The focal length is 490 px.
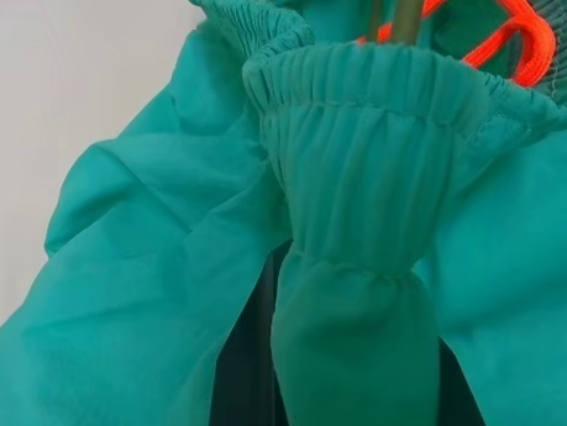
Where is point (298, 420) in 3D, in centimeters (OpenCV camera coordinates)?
(0.2, 2.4, 5.7)

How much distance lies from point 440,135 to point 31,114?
222 mm

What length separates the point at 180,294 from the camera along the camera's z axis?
11.4cm

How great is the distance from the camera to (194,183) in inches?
4.90

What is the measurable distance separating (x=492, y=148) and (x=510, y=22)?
0.112 feet

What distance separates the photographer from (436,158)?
56mm

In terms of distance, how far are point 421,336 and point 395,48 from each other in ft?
0.111

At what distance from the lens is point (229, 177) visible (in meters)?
0.124

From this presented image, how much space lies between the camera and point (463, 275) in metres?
0.112

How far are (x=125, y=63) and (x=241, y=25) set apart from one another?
0.473ft

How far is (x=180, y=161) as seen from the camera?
128 mm

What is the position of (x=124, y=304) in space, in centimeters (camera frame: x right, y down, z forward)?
(-3.8, 2.2, 11.5)

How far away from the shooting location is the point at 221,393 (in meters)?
0.061

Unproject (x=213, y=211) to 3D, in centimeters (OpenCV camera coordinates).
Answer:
(-1.7, 0.0, 11.8)

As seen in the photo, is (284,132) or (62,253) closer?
(284,132)

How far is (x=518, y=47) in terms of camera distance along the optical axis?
0.112 m

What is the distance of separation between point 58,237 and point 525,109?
0.121 metres

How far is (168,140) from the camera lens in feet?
0.437

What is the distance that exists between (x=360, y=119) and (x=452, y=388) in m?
0.037

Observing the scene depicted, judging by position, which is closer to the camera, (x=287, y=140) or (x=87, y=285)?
(x=287, y=140)

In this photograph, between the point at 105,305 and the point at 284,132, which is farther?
the point at 105,305
